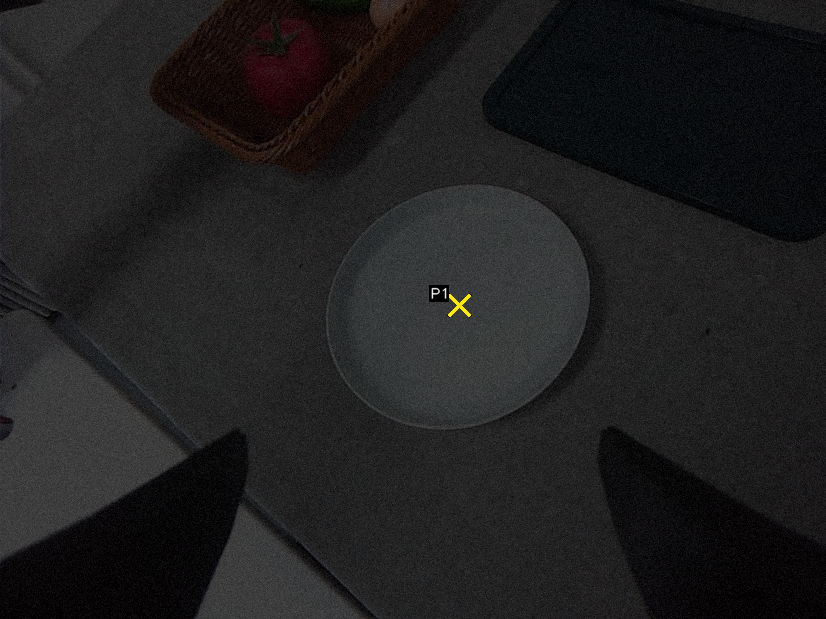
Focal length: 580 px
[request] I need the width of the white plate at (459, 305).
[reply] 18.6 centimetres.
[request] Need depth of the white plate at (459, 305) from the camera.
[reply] 41.3 centimetres.
